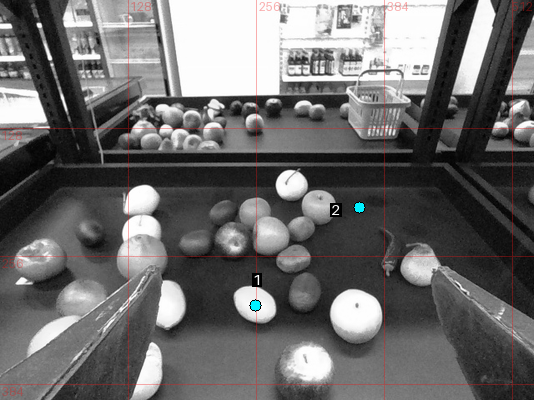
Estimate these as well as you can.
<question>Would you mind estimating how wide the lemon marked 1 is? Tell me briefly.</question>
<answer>8.0 cm, roughly.</answer>
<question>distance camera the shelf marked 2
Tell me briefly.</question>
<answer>Approximately 88.7 cm.</answer>
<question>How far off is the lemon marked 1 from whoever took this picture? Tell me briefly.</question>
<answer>56.3 cm.</answer>
